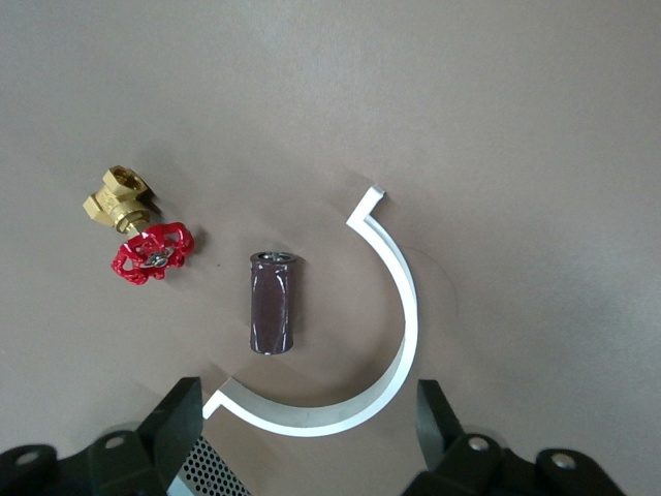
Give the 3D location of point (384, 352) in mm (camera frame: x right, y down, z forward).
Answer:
(34, 67, 269)

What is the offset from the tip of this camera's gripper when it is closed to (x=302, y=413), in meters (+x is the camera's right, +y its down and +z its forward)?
(-0.012, 0.052, 0.118)

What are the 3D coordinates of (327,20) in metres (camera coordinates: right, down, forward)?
(-0.003, -0.136, 0.232)

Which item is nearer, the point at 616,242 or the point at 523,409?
the point at 616,242

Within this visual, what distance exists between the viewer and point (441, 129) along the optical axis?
234 millimetres

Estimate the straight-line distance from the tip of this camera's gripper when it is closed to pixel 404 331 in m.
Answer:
0.114

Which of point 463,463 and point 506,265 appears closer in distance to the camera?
point 463,463

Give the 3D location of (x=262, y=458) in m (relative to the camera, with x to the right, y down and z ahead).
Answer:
(-0.055, 0.158, 0.306)

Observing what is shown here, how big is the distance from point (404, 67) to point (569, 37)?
0.288ft

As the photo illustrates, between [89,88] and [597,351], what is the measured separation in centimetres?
37.0

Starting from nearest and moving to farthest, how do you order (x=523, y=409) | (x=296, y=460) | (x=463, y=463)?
(x=463, y=463), (x=523, y=409), (x=296, y=460)

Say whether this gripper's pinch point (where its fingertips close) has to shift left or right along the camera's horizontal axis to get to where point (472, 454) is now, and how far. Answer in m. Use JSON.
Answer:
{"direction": "right", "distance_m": 0.046}

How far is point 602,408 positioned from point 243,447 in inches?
9.90

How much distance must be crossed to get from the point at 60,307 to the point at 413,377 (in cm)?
27.4

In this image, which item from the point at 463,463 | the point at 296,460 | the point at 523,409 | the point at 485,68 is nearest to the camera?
the point at 463,463

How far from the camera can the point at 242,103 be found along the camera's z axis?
252mm

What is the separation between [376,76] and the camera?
0.234m

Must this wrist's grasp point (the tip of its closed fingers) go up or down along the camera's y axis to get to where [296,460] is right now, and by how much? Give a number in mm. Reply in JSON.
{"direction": "down", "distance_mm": 94}

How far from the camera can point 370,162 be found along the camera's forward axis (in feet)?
0.804

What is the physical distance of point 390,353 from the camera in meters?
0.268

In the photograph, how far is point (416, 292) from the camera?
256 millimetres

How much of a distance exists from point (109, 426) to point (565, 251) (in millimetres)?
363

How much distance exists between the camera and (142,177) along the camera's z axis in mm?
275

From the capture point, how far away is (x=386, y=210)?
249mm

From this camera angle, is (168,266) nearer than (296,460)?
Yes

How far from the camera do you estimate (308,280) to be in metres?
0.269

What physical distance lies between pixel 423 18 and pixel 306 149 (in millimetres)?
99
